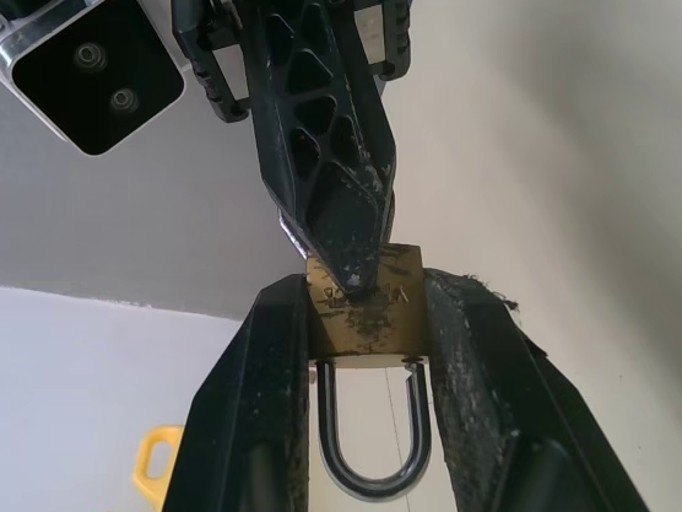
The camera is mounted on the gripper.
Let me know the depth of the brass padlock @ [367, 305].
1. 14.5 centimeters
2. 9.1 centimeters
3. 36.5 centimeters
4. 23.0 centimeters
2. 9.1 centimeters

Identify the one closer to the camera: the spot at pixel [346, 19] or the spot at pixel [157, 65].
1. the spot at pixel [346, 19]
2. the spot at pixel [157, 65]
1. the spot at pixel [346, 19]

Looking at this photo, what's the depth of the spot at pixel [130, 9]?
1. 27.2 centimeters
2. 12.8 centimeters
2. 12.8 centimeters

Would the spot at pixel [25, 22] be farther from the viewpoint than the spot at pixel [461, 332]?
1. Yes
2. No
1. Yes

what depth is the spot at pixel [276, 400] at
1. 3.7 centimeters
2. 6.3 centimeters
2. 6.3 centimeters

Could you work out the distance between the spot at pixel [25, 22] and the brass padlock @ [367, 305]?
1. 81.9 centimeters
2. 42.8 centimeters
3. 11.7 centimeters
4. 22.4 centimeters
3. 11.7 centimeters

Would you say the spot at pixel [388, 43] sits under 6 centimeters away from the camera?
1. Yes
2. No
2. No

